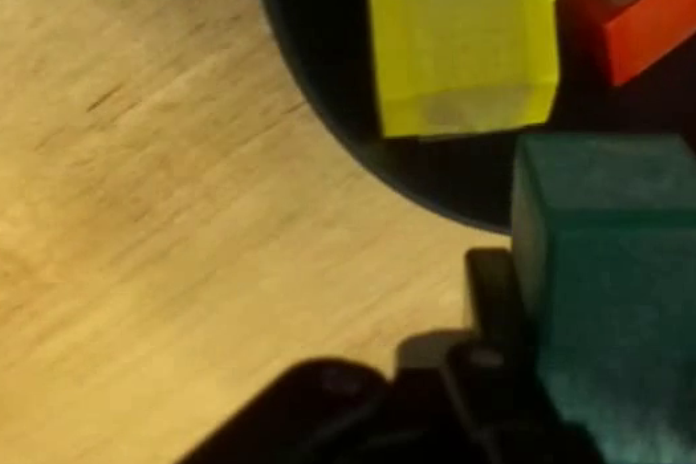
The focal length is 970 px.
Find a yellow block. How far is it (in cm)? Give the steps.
Location: (460, 8)
Edges: (374, 52), (555, 38)
Size in pixels = sqrt((555 - 374)^2 + (52 - 38)^2) = 182 px
Actual size: about 4.1 cm
Depth = focal length * actual size / size in pixels = 970 * 4.1 / 182 = 21.9 cm
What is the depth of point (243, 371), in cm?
32.3
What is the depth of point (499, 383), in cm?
12.0
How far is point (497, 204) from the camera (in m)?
0.243
